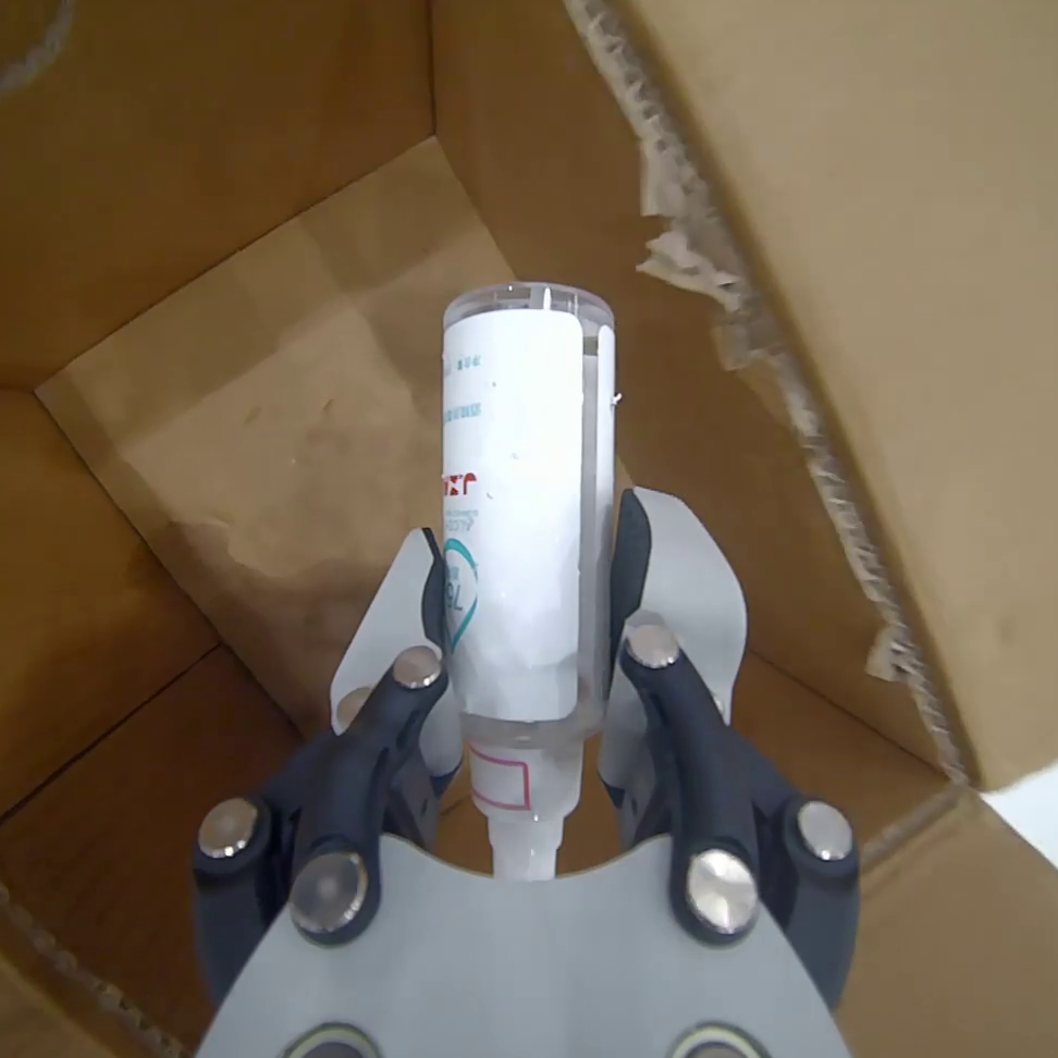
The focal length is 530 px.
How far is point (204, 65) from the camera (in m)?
0.133
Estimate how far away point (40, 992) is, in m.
0.111
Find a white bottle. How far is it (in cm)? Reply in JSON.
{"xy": [529, 352], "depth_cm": 10.2}
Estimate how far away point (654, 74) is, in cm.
10.5
